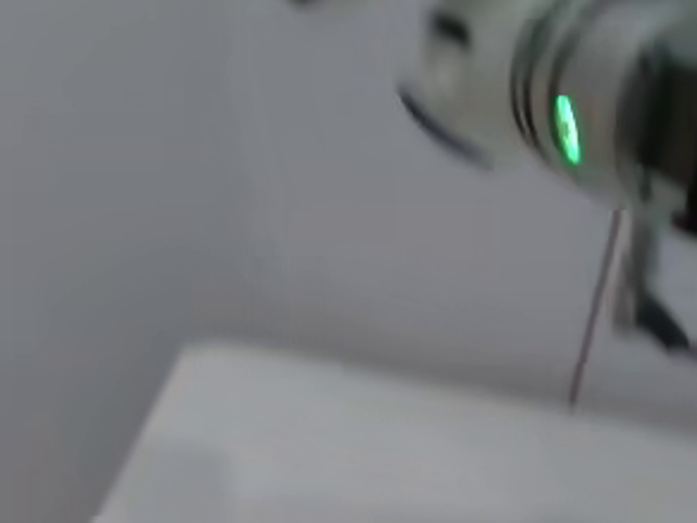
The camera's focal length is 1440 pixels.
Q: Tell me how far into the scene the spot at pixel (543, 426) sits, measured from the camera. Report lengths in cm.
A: The picture puts the spot at pixel (543, 426) at a depth of 77.2 cm.
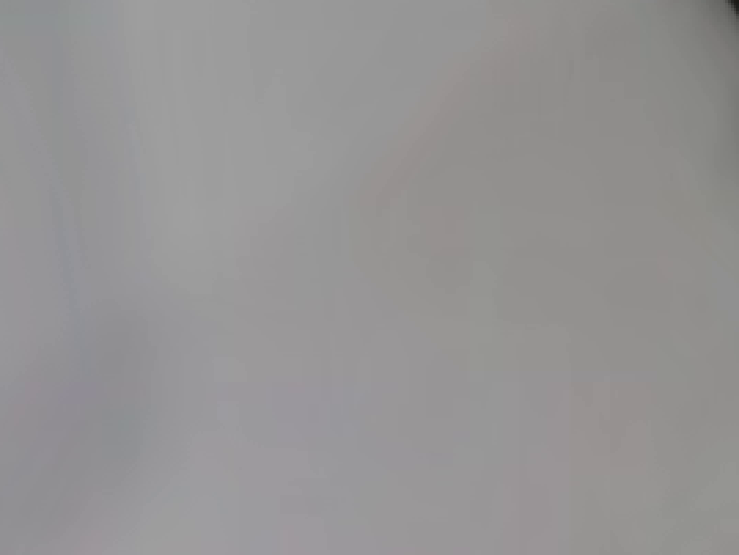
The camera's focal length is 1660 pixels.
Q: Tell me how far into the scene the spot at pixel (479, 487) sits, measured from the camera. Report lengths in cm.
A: The picture puts the spot at pixel (479, 487) at a depth of 24.6 cm.
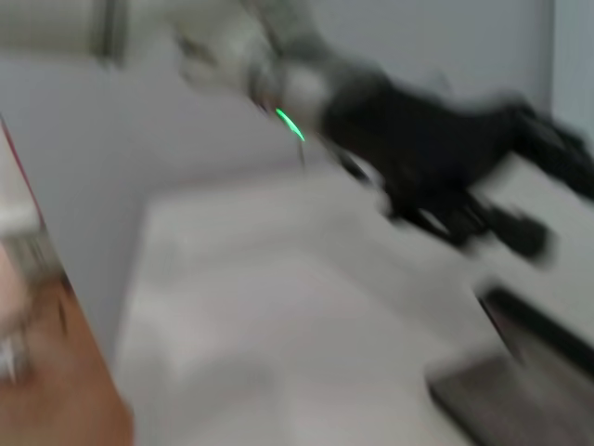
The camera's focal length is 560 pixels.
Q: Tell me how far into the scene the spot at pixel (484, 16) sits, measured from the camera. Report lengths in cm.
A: The picture puts the spot at pixel (484, 16) at a depth of 79.0 cm.
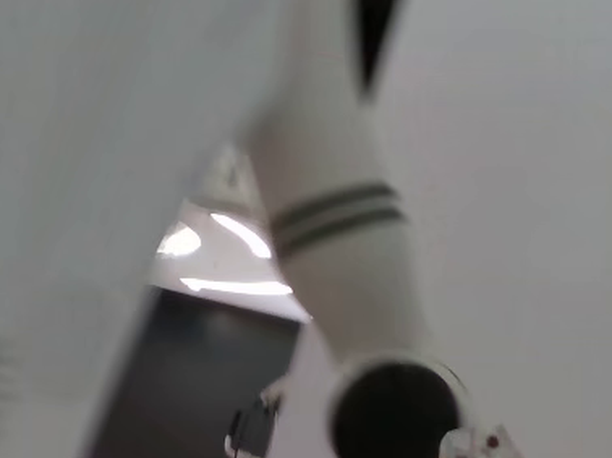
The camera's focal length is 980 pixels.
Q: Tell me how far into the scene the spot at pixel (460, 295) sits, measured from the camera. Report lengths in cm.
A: The picture puts the spot at pixel (460, 295) at a depth of 79.5 cm.
